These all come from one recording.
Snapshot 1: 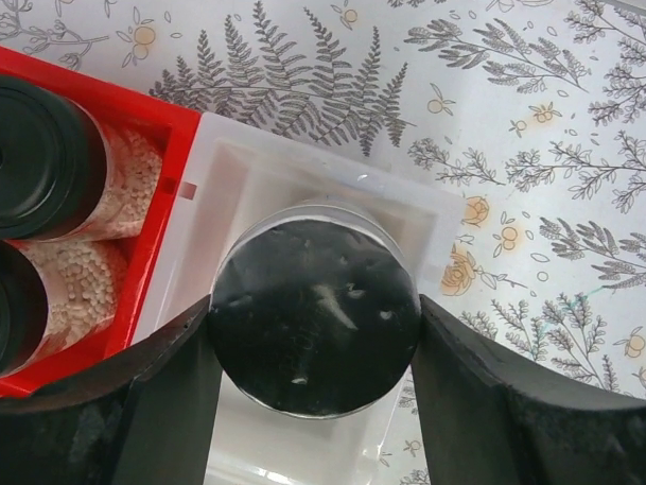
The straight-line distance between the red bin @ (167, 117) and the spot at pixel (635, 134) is 26.3 cm.
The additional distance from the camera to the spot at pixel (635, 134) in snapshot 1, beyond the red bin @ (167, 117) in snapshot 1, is 7.1 cm.
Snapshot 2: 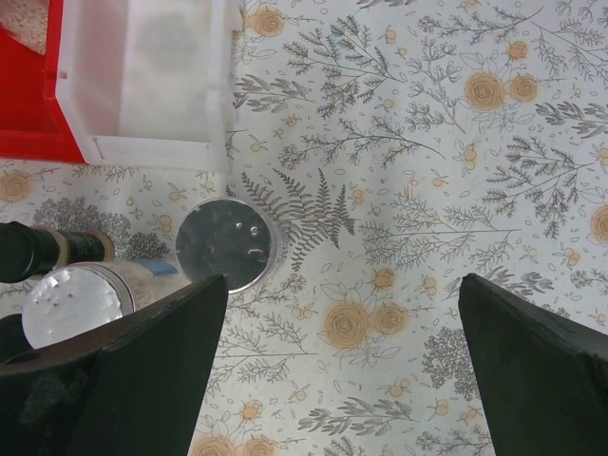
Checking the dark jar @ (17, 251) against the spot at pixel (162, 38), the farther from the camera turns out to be the spot at pixel (162, 38).
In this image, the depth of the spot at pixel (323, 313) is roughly 38.7 cm.
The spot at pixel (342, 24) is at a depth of 40.2 cm.
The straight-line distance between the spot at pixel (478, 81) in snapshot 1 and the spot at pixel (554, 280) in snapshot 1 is 12.7 cm.
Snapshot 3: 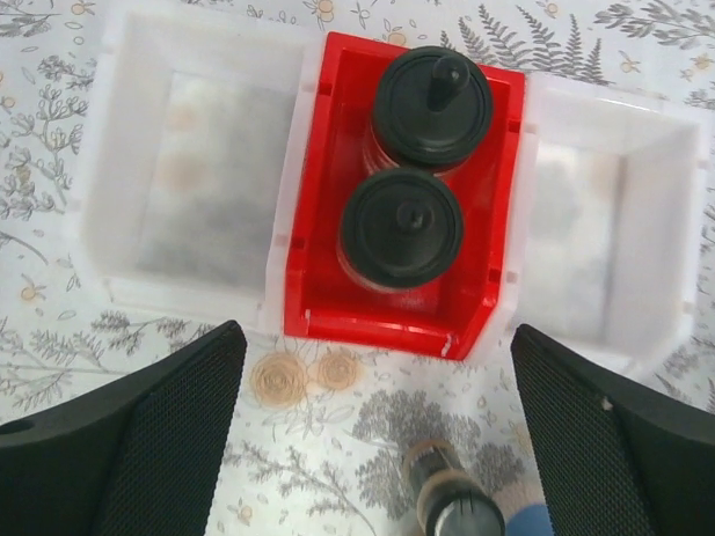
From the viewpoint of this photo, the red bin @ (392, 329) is 31.0 cm away.
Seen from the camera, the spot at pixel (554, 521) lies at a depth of 11.3 cm.
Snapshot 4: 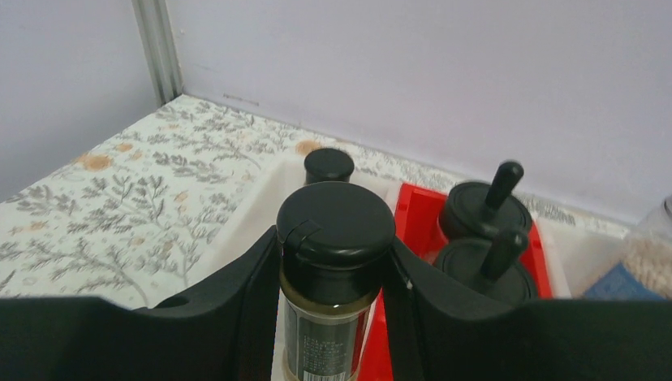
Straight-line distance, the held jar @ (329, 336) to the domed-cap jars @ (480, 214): 16.2 cm.
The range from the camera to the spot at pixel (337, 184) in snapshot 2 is 39.3 cm.
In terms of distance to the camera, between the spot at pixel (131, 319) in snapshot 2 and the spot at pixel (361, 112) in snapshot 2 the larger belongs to the spot at pixel (361, 112) in snapshot 2.
